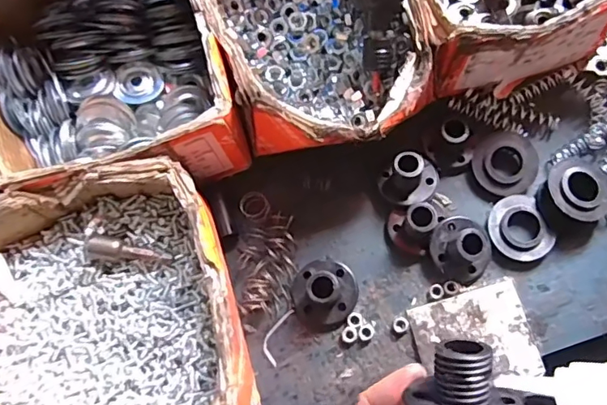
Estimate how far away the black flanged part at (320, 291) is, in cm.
33.1
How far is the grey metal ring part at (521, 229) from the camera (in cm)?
35.2
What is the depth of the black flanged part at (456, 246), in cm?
33.8
